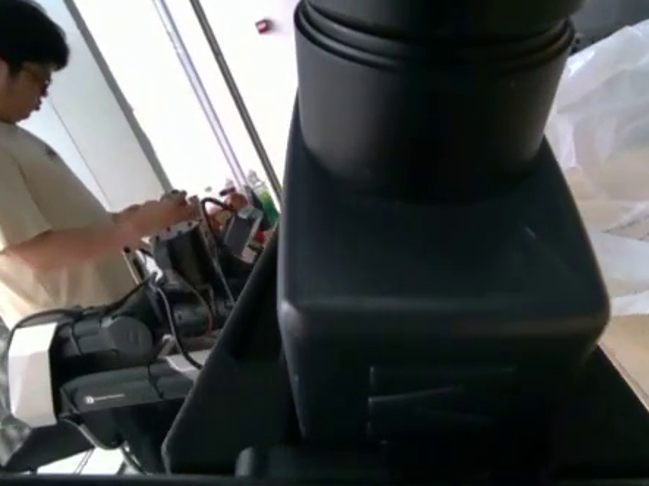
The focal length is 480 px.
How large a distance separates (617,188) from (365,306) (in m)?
0.495

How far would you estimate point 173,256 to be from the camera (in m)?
0.565

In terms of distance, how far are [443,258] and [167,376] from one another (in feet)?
1.999

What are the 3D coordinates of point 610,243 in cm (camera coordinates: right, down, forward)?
(24.1, 0.1, 38.6)

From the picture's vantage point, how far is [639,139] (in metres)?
0.448

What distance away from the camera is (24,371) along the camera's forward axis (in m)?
0.617

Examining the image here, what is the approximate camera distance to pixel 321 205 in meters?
0.065

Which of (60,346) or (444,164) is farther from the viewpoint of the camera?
(60,346)

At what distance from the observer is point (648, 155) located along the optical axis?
449 millimetres

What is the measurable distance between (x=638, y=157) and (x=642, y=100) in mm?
57

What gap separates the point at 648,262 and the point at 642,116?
180 mm

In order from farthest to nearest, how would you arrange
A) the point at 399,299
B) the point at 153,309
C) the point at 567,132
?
the point at 153,309 → the point at 567,132 → the point at 399,299

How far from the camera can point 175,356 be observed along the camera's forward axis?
0.597m

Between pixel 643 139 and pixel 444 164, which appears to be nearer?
pixel 444 164

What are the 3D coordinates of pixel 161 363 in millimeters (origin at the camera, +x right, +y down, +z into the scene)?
(-200, 150, 606)

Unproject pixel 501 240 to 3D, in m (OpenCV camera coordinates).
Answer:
(0.023, 0.000, 0.061)

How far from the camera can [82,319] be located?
632mm

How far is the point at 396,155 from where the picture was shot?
6.1 cm

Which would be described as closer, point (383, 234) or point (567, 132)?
point (383, 234)

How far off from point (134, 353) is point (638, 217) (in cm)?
57.9

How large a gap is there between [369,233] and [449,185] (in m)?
0.013

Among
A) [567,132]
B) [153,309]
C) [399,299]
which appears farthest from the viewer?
[153,309]

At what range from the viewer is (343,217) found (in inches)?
2.51
